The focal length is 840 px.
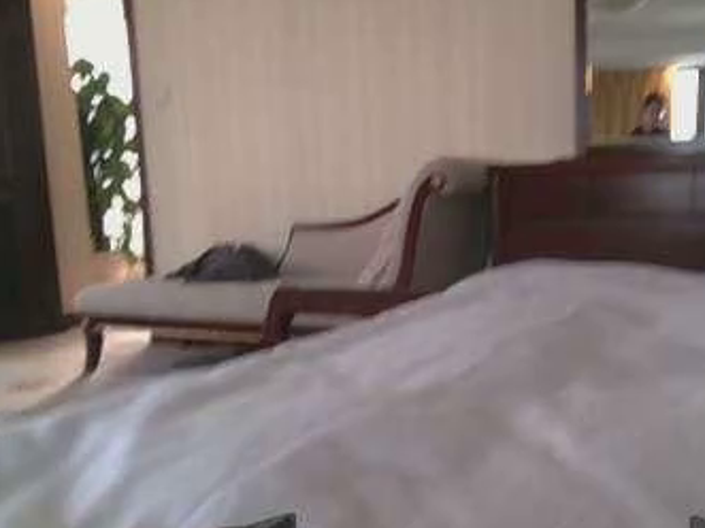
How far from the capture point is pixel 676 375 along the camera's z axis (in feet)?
2.18

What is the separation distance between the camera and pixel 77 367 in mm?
4109

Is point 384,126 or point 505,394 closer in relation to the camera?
point 505,394

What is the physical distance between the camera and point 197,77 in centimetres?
441.0

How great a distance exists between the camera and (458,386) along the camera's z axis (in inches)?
25.71

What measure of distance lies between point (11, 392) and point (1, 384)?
0.19 m

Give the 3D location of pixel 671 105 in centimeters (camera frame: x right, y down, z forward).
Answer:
(125.9, -62.7, 322.1)

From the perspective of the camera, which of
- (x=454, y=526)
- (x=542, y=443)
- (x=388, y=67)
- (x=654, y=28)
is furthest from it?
(x=388, y=67)

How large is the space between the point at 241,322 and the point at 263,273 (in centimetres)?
55.0

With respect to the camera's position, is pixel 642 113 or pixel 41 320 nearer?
pixel 642 113

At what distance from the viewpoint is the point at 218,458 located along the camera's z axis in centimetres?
51.1

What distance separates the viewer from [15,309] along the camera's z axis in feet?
16.17

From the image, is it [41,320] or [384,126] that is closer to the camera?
[384,126]

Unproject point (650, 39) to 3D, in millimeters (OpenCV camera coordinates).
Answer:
(1171, -882, 3237)

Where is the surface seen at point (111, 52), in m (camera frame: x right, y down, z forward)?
(-1.293, -1.145, 4.861)

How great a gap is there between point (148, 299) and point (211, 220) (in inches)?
31.19

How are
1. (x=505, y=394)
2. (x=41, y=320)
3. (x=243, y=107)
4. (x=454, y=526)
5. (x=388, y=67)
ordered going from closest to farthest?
(x=454, y=526) → (x=505, y=394) → (x=388, y=67) → (x=243, y=107) → (x=41, y=320)

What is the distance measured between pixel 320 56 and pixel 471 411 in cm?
362.7

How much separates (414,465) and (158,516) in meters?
0.15

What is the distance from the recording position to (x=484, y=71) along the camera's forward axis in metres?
3.64

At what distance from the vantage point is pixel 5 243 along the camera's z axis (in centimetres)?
489.7

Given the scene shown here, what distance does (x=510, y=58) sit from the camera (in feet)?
11.76

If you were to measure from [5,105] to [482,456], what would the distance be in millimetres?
4908
